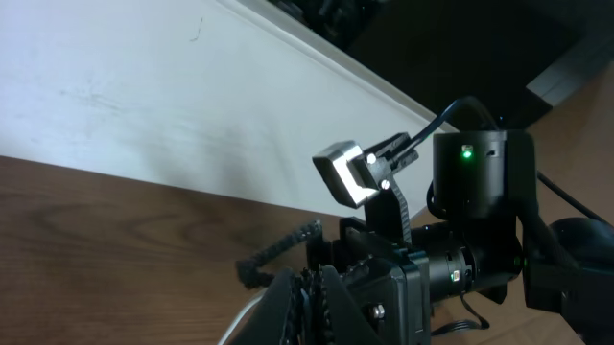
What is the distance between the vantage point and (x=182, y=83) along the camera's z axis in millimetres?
459

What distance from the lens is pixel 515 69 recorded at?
33.05 inches

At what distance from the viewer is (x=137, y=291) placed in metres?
0.44

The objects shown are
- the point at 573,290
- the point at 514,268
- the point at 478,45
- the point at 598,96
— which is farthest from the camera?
the point at 478,45

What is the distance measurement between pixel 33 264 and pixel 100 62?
0.27 metres

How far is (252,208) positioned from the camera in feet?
2.33

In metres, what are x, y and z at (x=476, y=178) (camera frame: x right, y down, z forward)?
(0.120, 0.003, 0.222)

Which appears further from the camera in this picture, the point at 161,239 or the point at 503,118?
the point at 503,118

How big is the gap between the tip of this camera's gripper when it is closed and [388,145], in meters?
0.13

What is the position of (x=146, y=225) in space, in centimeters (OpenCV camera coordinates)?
(-27.2, 8.6, 51.6)

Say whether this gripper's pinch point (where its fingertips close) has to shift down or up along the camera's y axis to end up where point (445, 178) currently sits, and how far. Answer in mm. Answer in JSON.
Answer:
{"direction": "up", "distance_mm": 30}

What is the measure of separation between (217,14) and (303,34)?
0.484 ft

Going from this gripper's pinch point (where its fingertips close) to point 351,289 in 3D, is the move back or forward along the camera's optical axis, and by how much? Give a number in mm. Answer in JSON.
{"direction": "forward", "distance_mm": 64}

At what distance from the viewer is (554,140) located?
2.610 feet

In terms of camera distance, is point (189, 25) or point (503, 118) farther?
point (503, 118)

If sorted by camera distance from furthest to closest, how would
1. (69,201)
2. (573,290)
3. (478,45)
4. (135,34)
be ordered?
(478,45) → (69,201) → (135,34) → (573,290)

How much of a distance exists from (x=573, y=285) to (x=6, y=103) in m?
0.61

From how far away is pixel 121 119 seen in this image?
0.47 m

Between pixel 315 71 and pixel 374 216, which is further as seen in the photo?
pixel 315 71

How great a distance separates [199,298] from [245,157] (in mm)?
266

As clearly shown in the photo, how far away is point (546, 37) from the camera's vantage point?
79.1cm

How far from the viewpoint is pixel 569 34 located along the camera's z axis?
76.3 centimetres

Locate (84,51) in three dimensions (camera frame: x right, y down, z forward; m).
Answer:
(-0.279, -0.153, 0.383)

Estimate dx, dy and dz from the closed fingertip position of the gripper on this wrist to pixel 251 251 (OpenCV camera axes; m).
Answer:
(-0.114, 0.121, 0.528)

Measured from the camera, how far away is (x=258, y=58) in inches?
18.54

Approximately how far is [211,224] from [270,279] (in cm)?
39.2

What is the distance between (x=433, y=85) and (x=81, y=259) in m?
0.97
